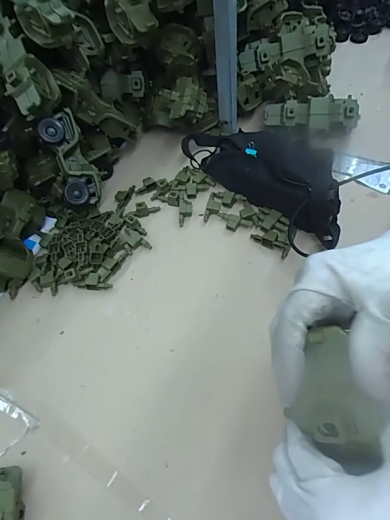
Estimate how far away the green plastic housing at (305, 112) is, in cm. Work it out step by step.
Edge pixels: (263, 115), (359, 110)
Real span ≈ 19.6 cm
Apparent span = sqrt((359 - 263)^2 + (115 - 110)^2) = 96 px
Focal length ≈ 340 px
Distance = focal length * real span / apparent span = 340 * 19.6 / 96 = 69.4 cm
